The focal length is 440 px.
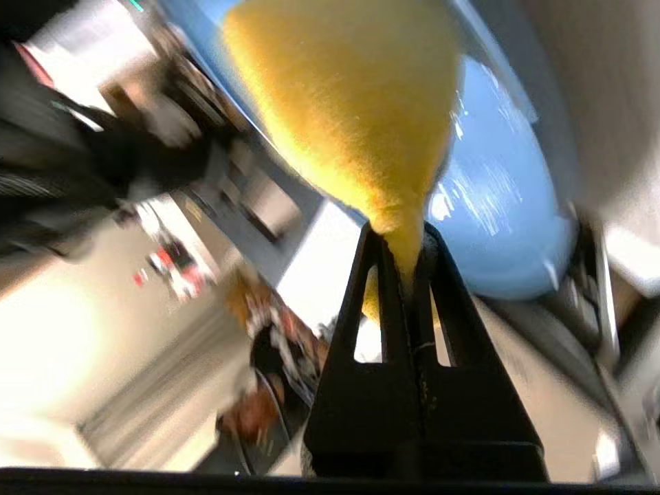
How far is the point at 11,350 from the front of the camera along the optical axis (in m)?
3.226

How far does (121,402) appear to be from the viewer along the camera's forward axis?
12.546 feet

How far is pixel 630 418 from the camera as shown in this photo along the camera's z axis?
0.316 m

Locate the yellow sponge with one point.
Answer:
(349, 102)

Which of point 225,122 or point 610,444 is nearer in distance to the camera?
point 610,444

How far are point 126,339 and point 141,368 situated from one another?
38.7cm

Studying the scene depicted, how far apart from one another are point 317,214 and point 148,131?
0.481ft

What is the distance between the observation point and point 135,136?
349 mm

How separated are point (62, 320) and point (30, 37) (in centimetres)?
370.7

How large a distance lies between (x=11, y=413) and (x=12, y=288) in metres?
1.111

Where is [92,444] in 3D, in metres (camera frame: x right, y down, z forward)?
(-1.948, 1.620, 3.736)

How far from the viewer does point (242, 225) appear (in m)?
0.442

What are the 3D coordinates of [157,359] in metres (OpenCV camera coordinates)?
(-1.489, 0.970, 3.913)

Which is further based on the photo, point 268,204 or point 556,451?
point 268,204

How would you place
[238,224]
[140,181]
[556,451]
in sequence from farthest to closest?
[238,224]
[140,181]
[556,451]

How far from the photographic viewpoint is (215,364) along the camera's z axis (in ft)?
12.498

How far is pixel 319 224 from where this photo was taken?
0.367 meters

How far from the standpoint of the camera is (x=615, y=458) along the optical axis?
304 mm
